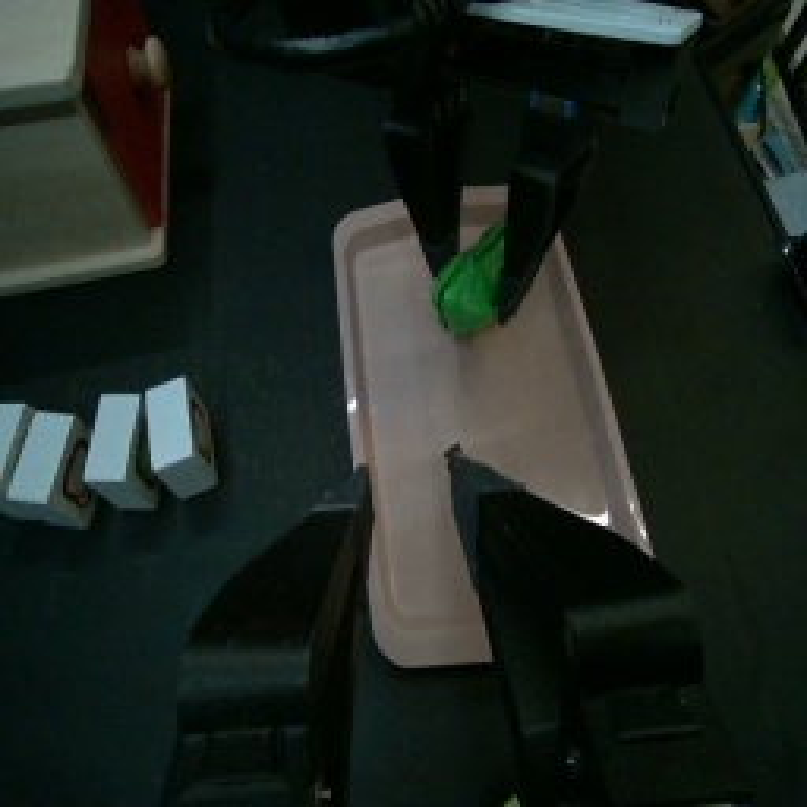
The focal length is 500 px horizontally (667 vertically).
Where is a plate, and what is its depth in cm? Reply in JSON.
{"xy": [553, 427], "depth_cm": 31.4}
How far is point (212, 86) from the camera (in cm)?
41.5
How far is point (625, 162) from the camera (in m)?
0.384
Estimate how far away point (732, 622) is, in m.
0.279
